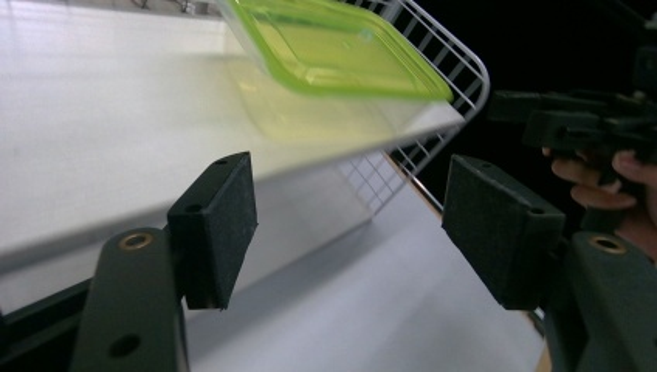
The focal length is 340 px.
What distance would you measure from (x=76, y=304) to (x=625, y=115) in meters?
0.326

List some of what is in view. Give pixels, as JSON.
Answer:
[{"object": "raised white board", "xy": [116, 140]}, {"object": "green lid", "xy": [333, 47]}]

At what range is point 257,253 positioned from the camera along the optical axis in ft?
1.210

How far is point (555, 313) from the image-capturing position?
0.238 ft

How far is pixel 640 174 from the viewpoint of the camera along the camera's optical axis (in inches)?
8.99

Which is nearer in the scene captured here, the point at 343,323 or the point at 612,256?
the point at 612,256

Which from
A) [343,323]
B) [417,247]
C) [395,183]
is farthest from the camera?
[395,183]

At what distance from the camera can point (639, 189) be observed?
250 mm

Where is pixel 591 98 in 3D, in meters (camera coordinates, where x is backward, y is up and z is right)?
(-0.276, 0.073, 0.217)

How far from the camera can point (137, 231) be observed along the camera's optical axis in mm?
74

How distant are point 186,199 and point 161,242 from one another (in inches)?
0.52

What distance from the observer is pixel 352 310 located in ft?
1.277

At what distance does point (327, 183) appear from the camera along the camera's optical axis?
0.488 meters

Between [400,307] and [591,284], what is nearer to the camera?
[591,284]

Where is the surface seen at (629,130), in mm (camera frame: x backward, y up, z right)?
(-215, 36, 194)

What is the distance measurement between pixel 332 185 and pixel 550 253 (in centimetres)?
41.7

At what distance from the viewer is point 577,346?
66 mm

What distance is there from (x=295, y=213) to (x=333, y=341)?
156mm
